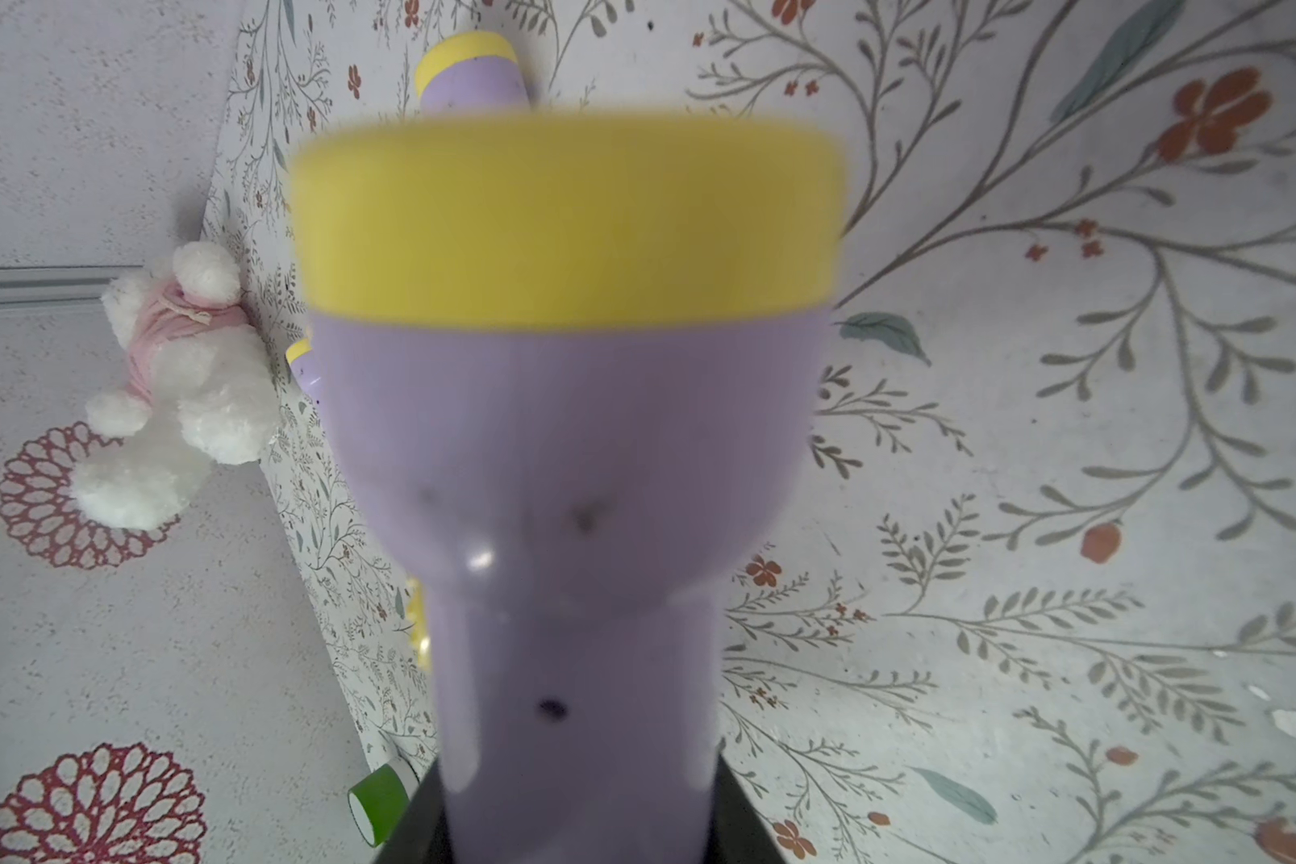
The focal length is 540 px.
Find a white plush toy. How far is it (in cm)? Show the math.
Position in the image: (195, 408)
Endpoints: (162, 523), (209, 242)
Size in the image = √((209 − 162)² + (523 − 242)²) = 285 px
Real size ≈ 25.3 cm
Depth = focal length × real size / size in the image = 540 × 25.3 / 285 = 47.9 cm
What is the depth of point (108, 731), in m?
0.618
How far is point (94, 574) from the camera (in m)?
0.640
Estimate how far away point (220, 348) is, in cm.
51.9
